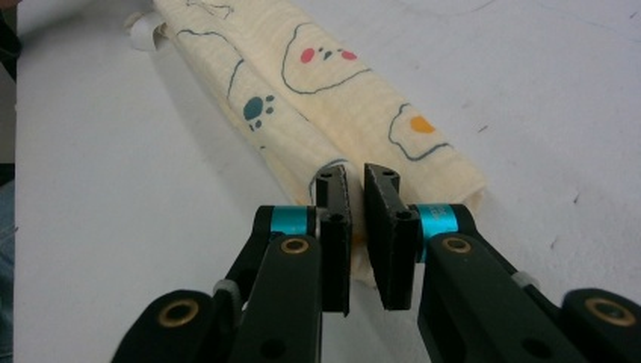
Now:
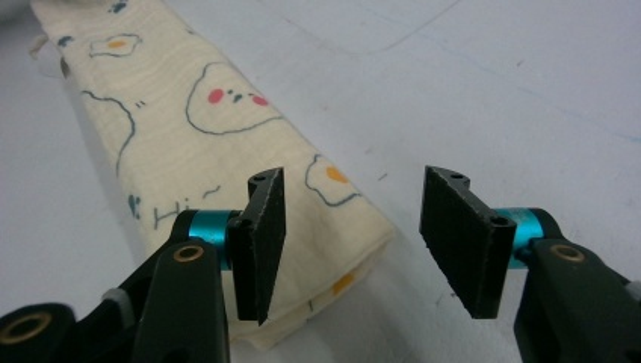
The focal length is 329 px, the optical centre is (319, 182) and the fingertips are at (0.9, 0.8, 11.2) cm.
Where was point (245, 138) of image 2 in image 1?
[335, 94]
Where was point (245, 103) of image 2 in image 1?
[335, 59]
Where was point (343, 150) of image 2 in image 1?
[439, 105]
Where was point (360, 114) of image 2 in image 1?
[454, 71]
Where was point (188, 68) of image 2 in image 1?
[280, 31]
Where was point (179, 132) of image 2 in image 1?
[276, 94]
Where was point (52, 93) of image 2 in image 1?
[143, 65]
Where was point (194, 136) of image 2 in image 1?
[290, 97]
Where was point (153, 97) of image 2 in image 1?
[249, 62]
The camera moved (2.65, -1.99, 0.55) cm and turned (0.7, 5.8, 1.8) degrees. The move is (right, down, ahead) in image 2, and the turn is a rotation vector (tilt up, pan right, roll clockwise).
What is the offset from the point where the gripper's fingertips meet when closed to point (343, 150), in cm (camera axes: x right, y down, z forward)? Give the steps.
Match in image 1: (439, 105)
Lens distortion: small
Corrected for the turn = (439, 105) rotated by (-0.7, -5.8, -1.8) degrees = (400, 108)
Parallax in x = 400 - 343 = 57 px
Pixels from centre = 400 - 319 = 81 px
Depth = (focal length * move right - pixels from centre * move ahead) / parallax = (329 * 2.65 - 81 * 0.55) / 57 = (871.85 - 44.55) / 57 = 827.3 / 57 = 14.5 cm
Right of the camera = (x - centre x) * depth / focal length = (343 - 319) * 14.5 / 329 = 1.1 cm
Down from the camera = (y - centre y) * depth / focal length = (150 - 182) * 14.5 / 329 = -1.4 cm
Offset = (right, down, depth) - fingertips = (1.1, -1.4, 14.5) - (0.9, 0.8, 11.2) = (0.2, -2.2, 3.3) cm
Between the fingers? no
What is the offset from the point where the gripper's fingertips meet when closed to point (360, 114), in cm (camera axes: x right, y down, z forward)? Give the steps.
Match in image 1: (454, 71)
Lens distortion: small
Corrected for the turn = (454, 71) rotated by (-0.7, -5.8, -1.8) degrees = (413, 76)
Parallax in x = 413 - 360 = 53 px
Pixels from centre = 413 - 319 = 94 px
Depth = (focal length * move right - pixels from centre * move ahead) / parallax = (329 * 2.65 - 94 * 0.55) / 53 = (871.85 - 51.7) / 53 = 820.15 / 53 = 15.5 cm
Right of the camera = (x - centre x) * depth / focal length = (360 - 319) * 15.5 / 329 = 1.9 cm
Down from the camera = (y - centre y) * depth / focal length = (114 - 182) * 15.5 / 329 = -3.2 cm
Offset = (right, down, depth) - fingertips = (1.9, -3.2, 15.5) - (0.9, 0.8, 11.2) = (1.0, -4.0, 4.3) cm
Between the fingers? no
